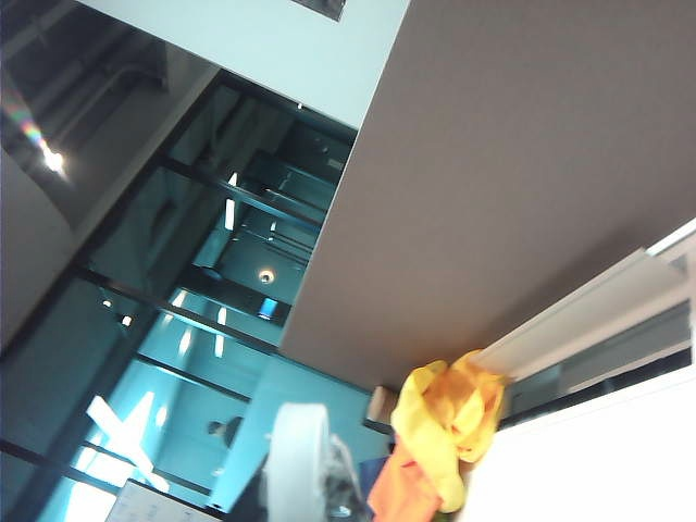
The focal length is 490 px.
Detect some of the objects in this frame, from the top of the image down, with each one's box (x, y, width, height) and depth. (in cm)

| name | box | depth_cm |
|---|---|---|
| yellow cloth | [391, 350, 113, 162] | 77.3 |
| orange cloth | [369, 440, 73, 82] | 76.9 |

